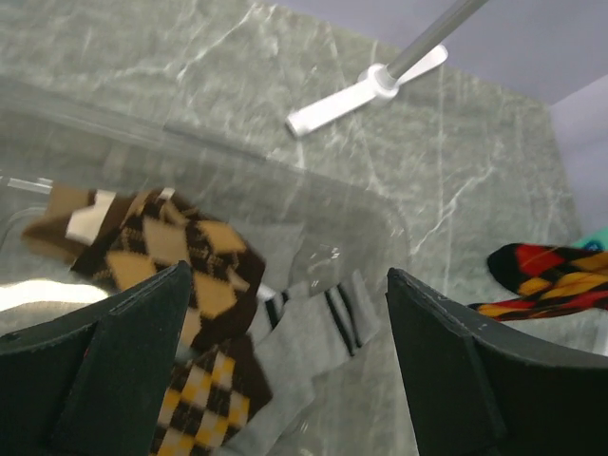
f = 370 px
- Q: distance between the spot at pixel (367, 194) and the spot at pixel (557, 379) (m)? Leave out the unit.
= 0.341
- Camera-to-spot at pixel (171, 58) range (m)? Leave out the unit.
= 0.422
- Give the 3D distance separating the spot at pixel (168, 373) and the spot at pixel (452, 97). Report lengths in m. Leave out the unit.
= 0.681
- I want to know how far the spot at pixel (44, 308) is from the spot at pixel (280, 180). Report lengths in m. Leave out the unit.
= 0.225
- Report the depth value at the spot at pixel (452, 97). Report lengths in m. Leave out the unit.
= 0.660
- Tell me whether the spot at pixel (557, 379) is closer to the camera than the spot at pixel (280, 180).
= yes
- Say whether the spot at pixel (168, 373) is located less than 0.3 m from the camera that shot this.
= yes
